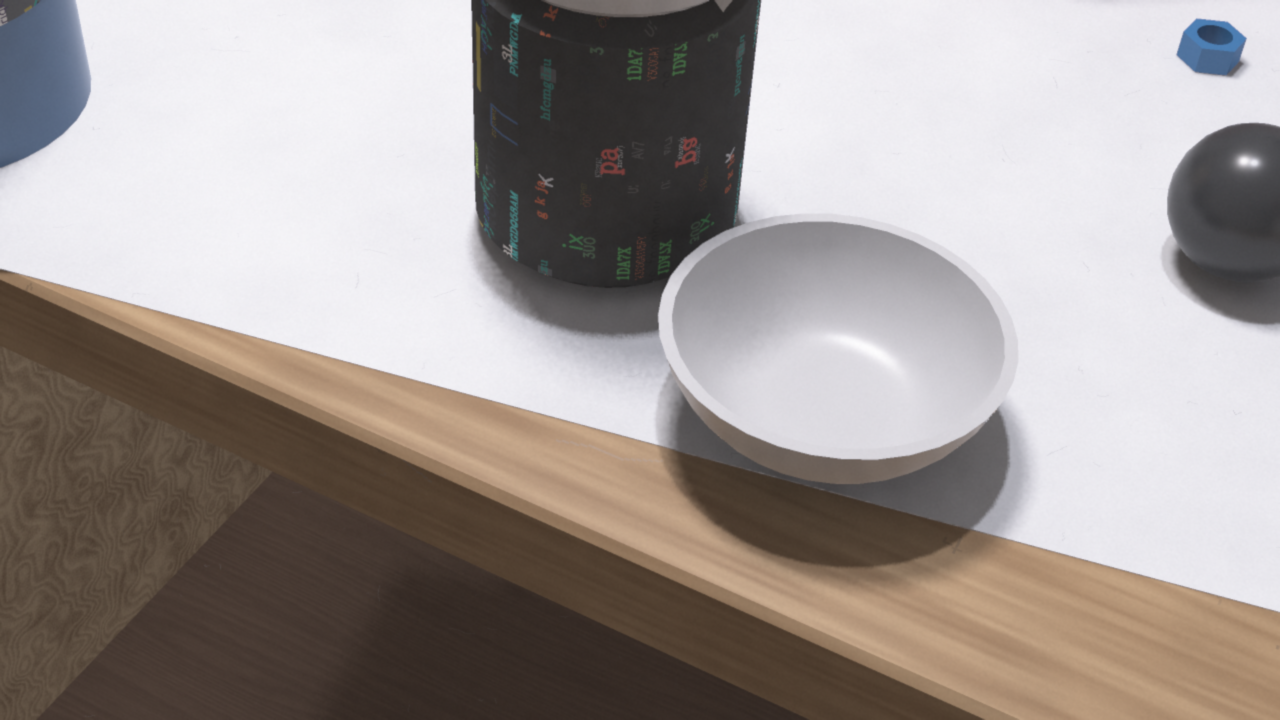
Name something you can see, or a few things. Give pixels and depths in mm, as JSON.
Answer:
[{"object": "ball", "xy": [1230, 203], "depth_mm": 430}, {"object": "bowl", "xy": [836, 345], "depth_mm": 425}]

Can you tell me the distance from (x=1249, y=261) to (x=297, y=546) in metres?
1.12

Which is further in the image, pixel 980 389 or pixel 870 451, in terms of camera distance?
pixel 980 389

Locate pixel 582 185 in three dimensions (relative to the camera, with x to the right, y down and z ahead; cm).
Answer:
(-1.3, -4.0, 41.3)

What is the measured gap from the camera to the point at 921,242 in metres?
0.42

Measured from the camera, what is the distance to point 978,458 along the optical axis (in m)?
0.41

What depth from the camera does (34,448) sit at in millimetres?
1202

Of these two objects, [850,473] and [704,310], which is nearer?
[850,473]

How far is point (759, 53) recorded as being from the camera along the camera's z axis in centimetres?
51.9

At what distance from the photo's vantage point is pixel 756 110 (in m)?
0.50

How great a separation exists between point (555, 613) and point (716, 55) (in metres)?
1.06

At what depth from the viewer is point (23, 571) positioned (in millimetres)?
1242

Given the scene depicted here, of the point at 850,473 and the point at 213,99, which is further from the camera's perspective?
the point at 213,99

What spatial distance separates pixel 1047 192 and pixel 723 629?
168 millimetres

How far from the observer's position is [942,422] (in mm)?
401

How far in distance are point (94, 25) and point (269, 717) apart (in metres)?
0.91

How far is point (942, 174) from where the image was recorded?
1.580ft

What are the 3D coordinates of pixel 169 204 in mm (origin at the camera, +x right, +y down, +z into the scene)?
(-120, -40, 457)
